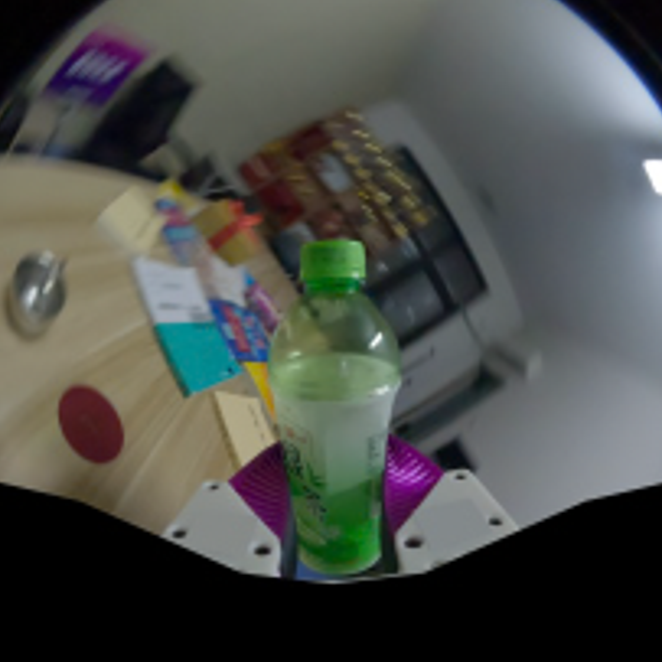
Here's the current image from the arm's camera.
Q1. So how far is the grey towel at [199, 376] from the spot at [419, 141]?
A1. Grey towel not visible

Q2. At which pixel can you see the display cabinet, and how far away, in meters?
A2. [392, 223], 3.1 m

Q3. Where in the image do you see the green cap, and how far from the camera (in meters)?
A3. [337, 262], 0.1 m

